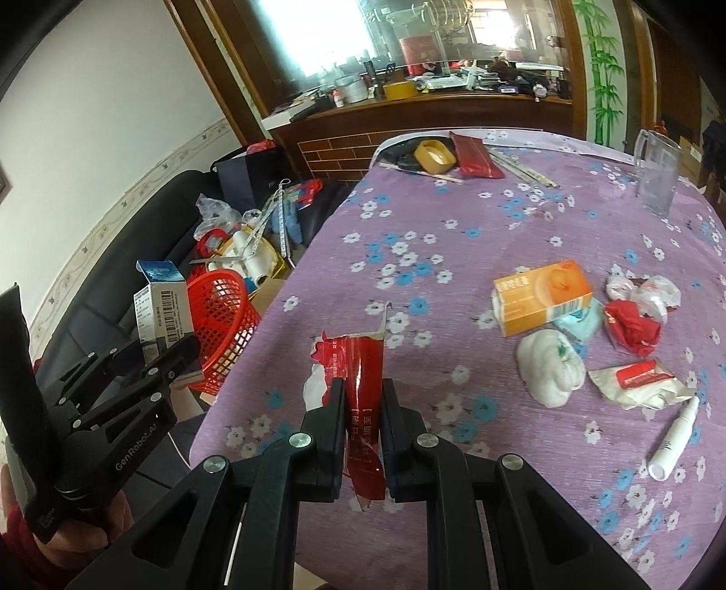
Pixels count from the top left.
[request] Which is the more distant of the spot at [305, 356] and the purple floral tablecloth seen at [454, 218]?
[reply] the purple floral tablecloth seen at [454, 218]
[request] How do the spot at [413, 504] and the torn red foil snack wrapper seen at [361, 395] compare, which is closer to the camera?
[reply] the torn red foil snack wrapper seen at [361, 395]
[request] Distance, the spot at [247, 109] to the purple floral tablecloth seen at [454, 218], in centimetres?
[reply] around 138.6 centimetres
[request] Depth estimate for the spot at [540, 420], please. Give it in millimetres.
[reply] around 194 millimetres
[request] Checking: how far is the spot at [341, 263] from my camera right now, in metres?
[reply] around 0.390 metres
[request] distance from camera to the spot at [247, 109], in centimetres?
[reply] around 109.4 centimetres
